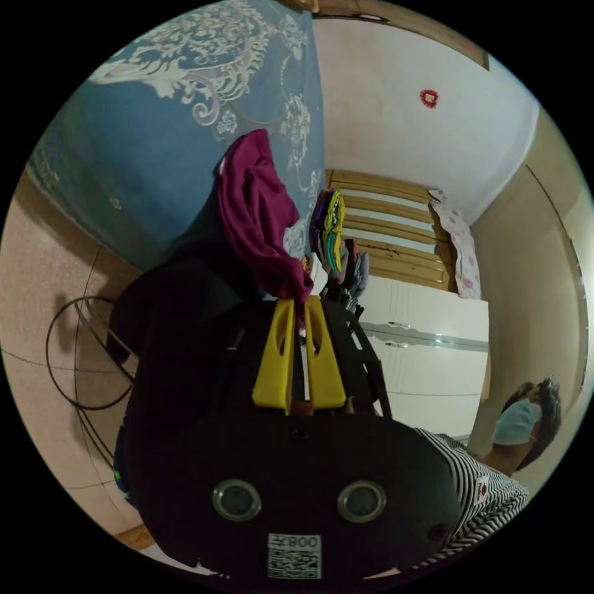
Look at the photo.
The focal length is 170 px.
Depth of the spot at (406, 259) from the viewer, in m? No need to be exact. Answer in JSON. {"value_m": 2.3}
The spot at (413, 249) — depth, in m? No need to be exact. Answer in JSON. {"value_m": 2.4}
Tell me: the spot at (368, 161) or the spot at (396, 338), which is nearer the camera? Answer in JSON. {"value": "spot at (396, 338)"}
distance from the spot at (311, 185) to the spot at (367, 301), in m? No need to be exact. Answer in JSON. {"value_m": 1.6}
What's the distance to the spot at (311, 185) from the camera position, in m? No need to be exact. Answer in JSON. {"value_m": 1.0}
